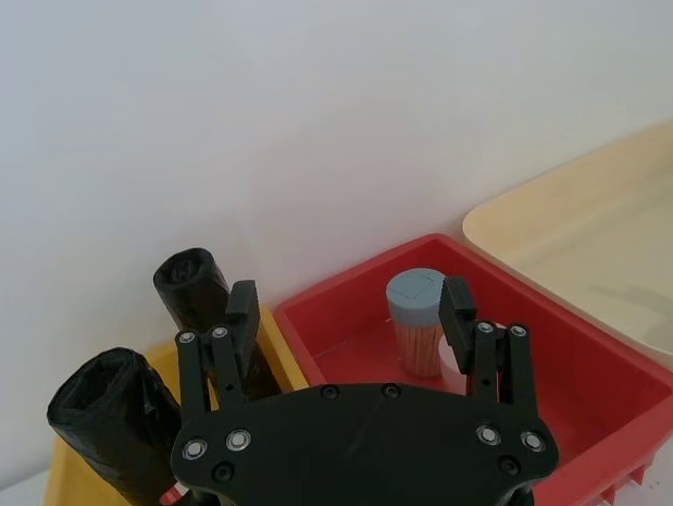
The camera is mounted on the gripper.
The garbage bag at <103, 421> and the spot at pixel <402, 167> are 31 cm apart.
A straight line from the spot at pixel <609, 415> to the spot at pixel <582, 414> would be 2 cm long.
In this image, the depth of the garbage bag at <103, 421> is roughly 19 cm.
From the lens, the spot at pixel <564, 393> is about 31 cm away.
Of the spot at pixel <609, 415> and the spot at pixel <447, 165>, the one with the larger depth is the spot at pixel <447, 165>.
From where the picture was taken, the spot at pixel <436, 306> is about 32 cm away.
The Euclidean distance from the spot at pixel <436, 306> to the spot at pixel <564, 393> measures 11 cm.
